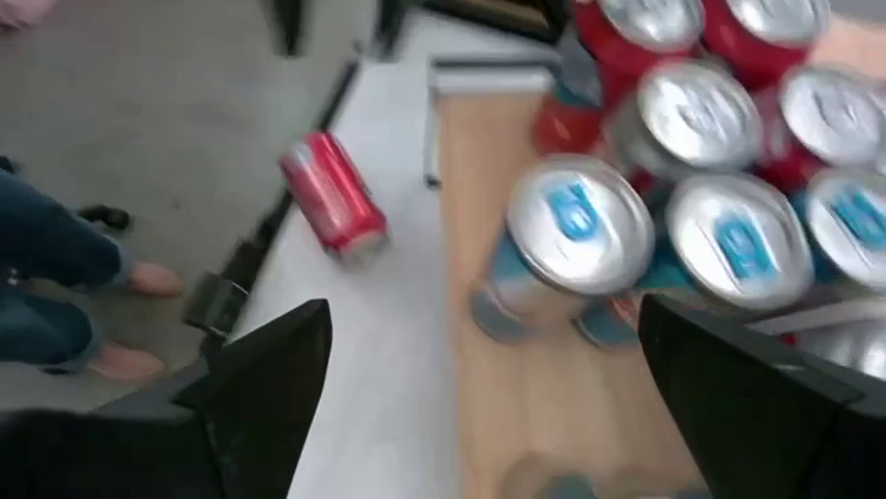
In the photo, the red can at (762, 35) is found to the right of the gripper.
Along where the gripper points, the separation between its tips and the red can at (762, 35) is 14.3 cm.
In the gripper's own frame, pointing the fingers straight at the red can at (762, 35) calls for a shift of 14.6 cm to the right and 7.7 cm up.
